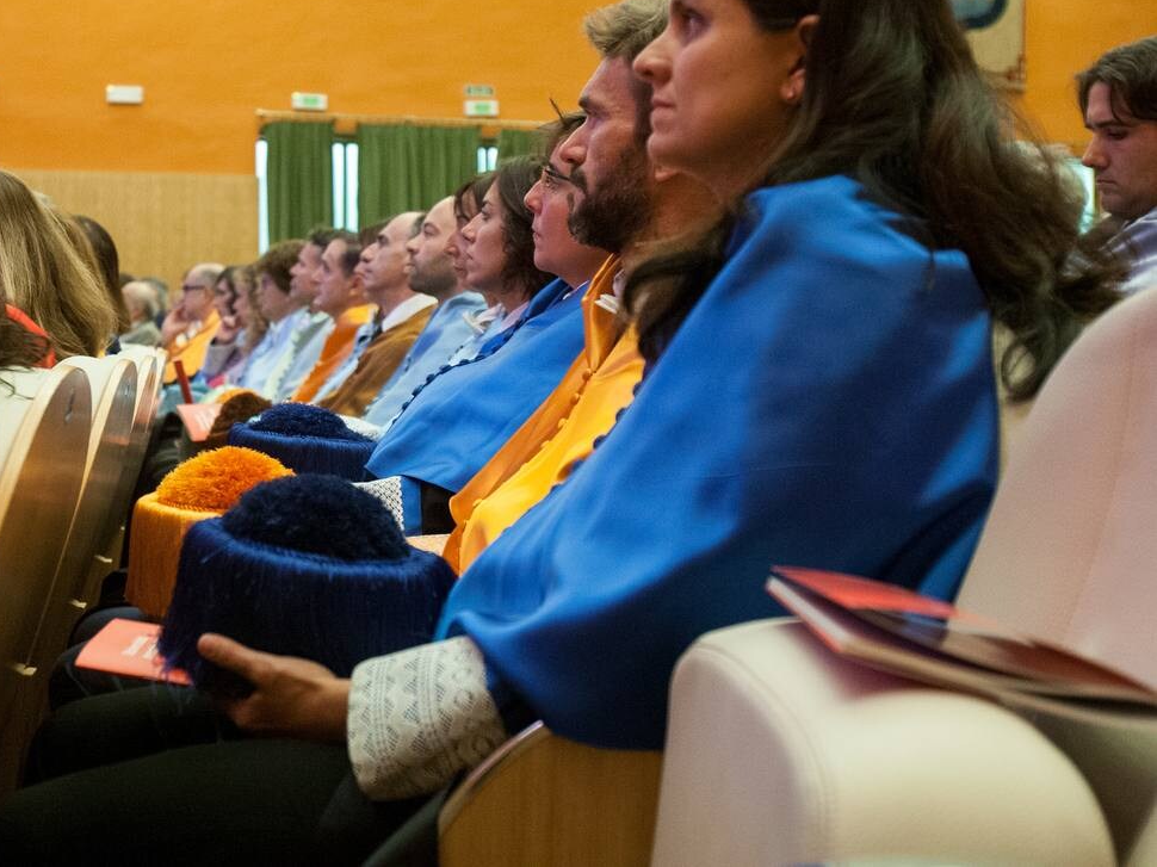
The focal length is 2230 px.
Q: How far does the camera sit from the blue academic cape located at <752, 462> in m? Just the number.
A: 1.6
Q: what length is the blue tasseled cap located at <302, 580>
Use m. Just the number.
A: 0.2
